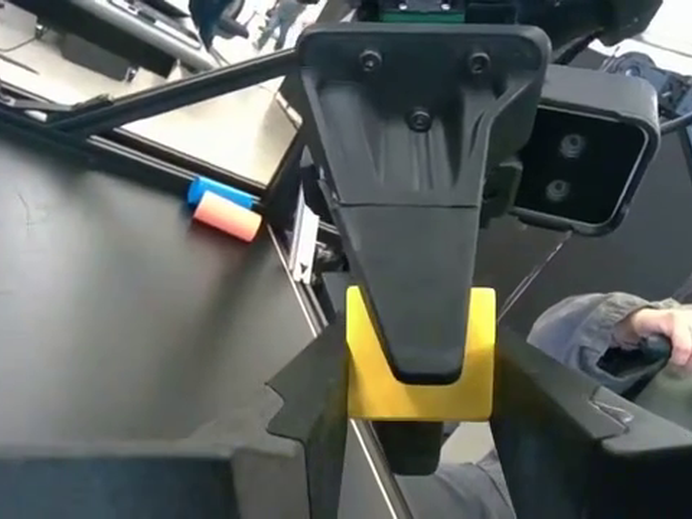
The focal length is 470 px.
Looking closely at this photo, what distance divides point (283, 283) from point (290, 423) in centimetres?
40.3

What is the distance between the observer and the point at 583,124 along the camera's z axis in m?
0.144

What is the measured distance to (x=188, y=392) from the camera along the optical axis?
0.291m

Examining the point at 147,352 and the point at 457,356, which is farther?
the point at 147,352

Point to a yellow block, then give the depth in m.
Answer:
(418, 401), 0.095 m

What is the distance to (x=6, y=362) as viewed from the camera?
0.245m

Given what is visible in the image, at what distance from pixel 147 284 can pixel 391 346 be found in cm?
31.2

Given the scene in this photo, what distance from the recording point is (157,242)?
1.325 feet

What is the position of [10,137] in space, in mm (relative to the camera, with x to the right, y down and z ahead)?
(-281, -102, 409)

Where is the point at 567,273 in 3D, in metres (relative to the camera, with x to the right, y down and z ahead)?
(1.101, 0.068, 2.249)

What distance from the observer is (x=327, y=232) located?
24.11 inches

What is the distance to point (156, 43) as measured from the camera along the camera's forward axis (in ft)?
2.572

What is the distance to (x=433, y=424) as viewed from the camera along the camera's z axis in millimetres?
106

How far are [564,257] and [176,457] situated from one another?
250.1 cm

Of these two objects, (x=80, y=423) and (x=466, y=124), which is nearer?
(x=466, y=124)

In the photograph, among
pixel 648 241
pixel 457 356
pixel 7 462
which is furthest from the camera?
pixel 648 241

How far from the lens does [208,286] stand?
393 mm

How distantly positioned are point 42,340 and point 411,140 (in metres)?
0.257
